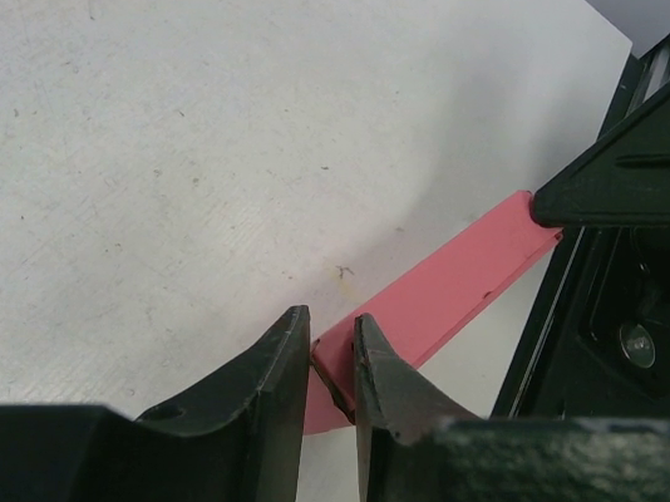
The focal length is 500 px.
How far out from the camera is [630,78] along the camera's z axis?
471 millimetres

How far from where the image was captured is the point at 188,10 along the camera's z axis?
0.923 feet

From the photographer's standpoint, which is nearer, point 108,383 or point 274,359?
point 274,359

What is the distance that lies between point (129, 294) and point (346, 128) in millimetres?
153

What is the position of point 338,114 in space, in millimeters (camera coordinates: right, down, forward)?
(2, -80, 291)

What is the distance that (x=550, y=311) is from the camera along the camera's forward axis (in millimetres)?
297

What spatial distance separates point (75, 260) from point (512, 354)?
22.1cm

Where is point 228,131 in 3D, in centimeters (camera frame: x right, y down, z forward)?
(-5.5, -6.2, 25.9)

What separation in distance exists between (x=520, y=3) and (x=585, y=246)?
22.8 cm

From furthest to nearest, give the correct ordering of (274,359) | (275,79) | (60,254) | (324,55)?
1. (324,55)
2. (275,79)
3. (60,254)
4. (274,359)

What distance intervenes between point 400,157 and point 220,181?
0.111 m

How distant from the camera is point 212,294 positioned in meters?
0.221

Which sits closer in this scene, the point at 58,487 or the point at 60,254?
the point at 58,487

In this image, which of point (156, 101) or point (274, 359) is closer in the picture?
point (274, 359)

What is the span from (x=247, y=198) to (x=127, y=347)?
0.295ft

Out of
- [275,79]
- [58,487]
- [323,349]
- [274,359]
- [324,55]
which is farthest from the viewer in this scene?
[324,55]

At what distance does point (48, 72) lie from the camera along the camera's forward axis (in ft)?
0.769

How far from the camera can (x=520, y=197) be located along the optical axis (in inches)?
7.71

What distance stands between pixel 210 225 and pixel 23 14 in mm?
137

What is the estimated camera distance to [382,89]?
0.314 m

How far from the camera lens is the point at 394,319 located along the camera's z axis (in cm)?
15.7

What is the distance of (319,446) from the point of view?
0.210 metres

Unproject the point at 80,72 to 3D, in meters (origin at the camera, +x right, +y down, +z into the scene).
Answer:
(-0.122, -0.086, 0.241)
